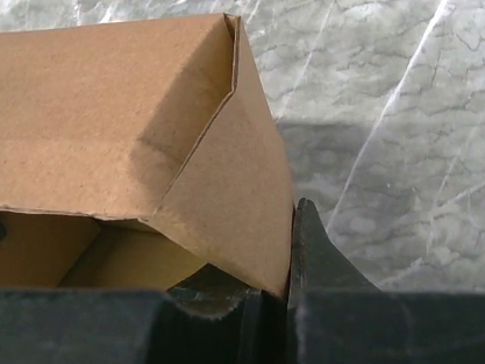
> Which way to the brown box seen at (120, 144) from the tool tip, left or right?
Left, as far as I can tell.
